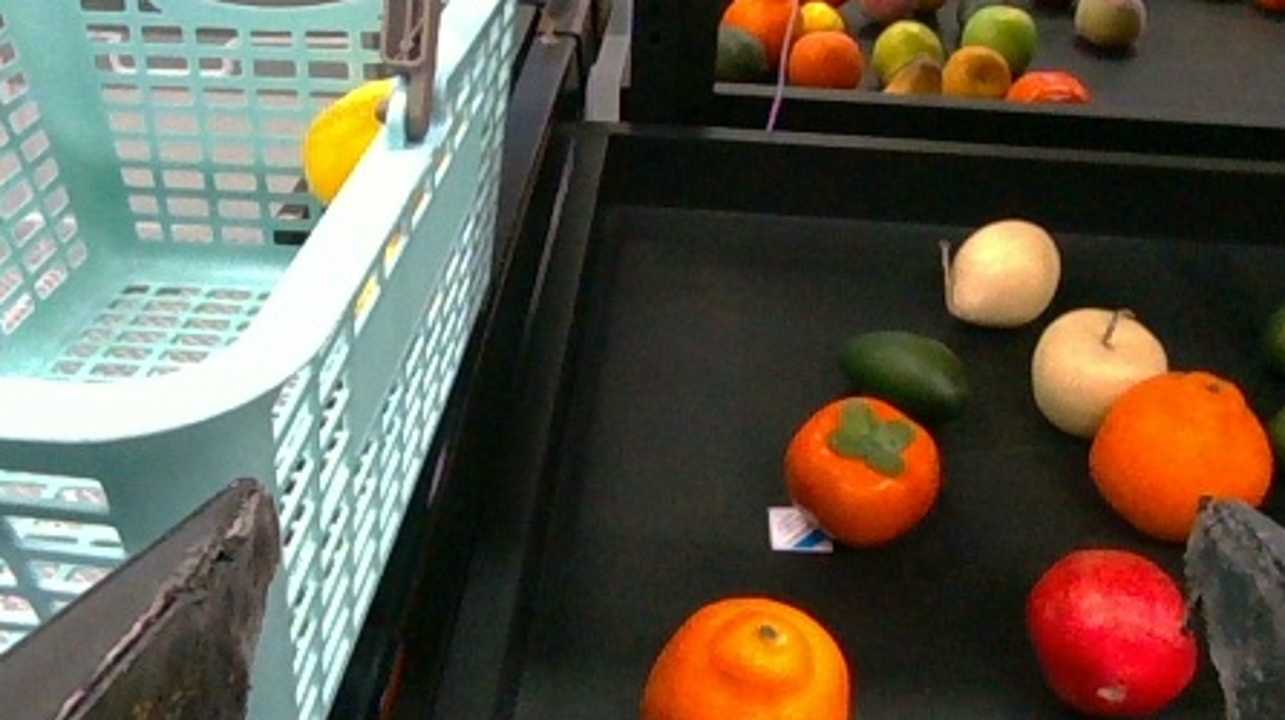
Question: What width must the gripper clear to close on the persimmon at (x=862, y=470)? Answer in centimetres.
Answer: Probably around 8.4 centimeters.

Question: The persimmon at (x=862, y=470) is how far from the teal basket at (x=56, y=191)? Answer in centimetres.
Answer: About 44.2 centimeters, straight-line.

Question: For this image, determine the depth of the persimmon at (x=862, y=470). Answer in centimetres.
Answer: That's 63.4 centimeters.

